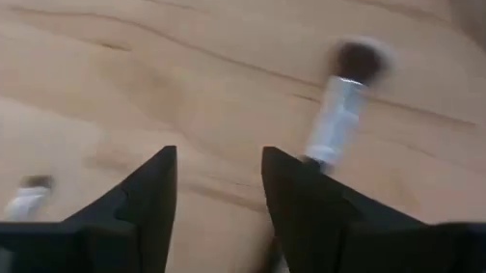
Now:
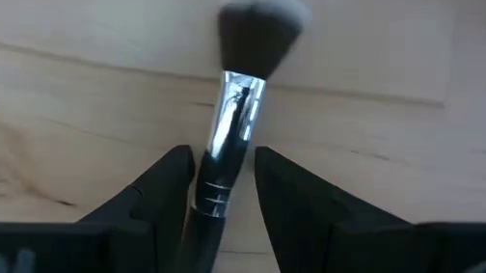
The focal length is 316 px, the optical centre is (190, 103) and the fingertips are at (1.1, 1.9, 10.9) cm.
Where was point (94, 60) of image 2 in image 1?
[239, 62]
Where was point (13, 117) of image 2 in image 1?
[185, 83]
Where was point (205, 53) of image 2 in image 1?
[315, 70]
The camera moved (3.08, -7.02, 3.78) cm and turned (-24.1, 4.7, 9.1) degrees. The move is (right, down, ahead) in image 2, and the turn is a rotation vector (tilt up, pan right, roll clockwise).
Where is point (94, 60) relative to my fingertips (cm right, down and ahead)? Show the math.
In image 1: (239, 62)
Lens distortion: small
Corrected for the turn = (239, 62) rotated by (24.1, -4.7, -9.1) degrees = (198, -96)
Shift in y = -96 - 60 = -156 px
Pixels from centre = -96 - 103 = -199 px
Depth = (focal length × move down - pixels from centre × move ahead) / shift = (316 × (-7.02) - (-199) × 3.78) / (-156) = (-2218.32 - (-752.22)) / (-156) = -1466.1 / (-156) = 9.4 cm
Right of the camera = (x - centre x) × depth / focal length = (94 - 190) × 9.4 / 316 = -2.9 cm
Down from the camera = (y - centre y) × depth / focal length = (60 - 103) × 9.4 / 316 = -1.3 cm
Offset = (right, down, depth) - fingertips = (-2.9, -1.3, 9.4) - (1.1, 1.9, 10.9) = (-4.0, -3.2, -1.5) cm
Between the fingers? no
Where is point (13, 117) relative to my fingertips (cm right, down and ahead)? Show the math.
In image 1: (185, 83)
Lens distortion: small
Corrected for the turn = (185, 83) rotated by (24.1, -4.7, -9.1) degrees = (141, -60)
Shift in y = -60 - 117 = -177 px
Pixels from centre = -60 - 103 = -163 px
Depth = (focal length × move down - pixels from centre × move ahead) / shift = (316 × (-7.02) - (-163) × 3.78) / (-177) = (-2218.32 - (-616.14)) / (-177) = -1602.18 / (-177) = 9.1 cm
Right of the camera = (x - centre x) × depth / focal length = (13 - 190) × 9.1 / 316 = -5.1 cm
Down from the camera = (y - centre y) × depth / focal length = (117 - 103) × 9.1 / 316 = 0.4 cm
Offset = (right, down, depth) - fingertips = (-5.1, 0.4, 9.1) - (1.1, 1.9, 10.9) = (-6.2, -1.5, -1.8) cm
Between the fingers? no
